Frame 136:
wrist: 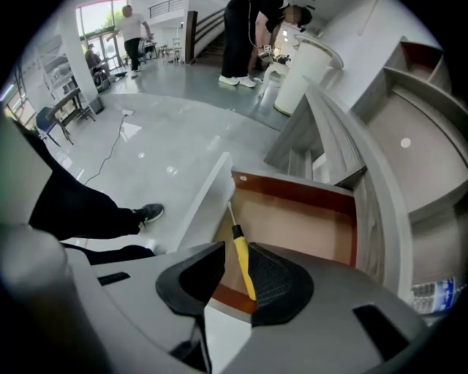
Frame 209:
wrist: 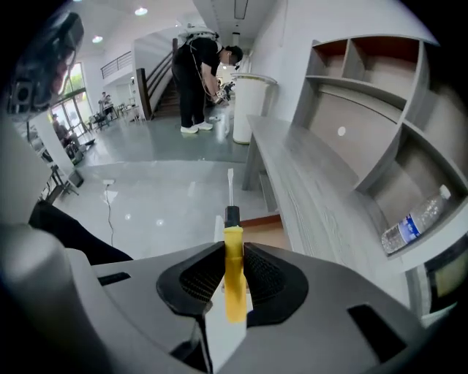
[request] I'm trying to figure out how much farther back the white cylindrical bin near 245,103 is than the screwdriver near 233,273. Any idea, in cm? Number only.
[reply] 83.4
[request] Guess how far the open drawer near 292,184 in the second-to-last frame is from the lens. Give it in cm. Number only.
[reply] 15.3
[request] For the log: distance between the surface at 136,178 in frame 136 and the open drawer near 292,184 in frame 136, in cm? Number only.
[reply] 106.1
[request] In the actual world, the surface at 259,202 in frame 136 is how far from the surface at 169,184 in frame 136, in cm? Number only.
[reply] 77.6
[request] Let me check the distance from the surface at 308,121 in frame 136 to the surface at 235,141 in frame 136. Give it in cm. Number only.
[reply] 63.7
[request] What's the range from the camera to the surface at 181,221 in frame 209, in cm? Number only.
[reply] 89.5
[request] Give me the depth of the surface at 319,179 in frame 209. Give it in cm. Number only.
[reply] 24.7
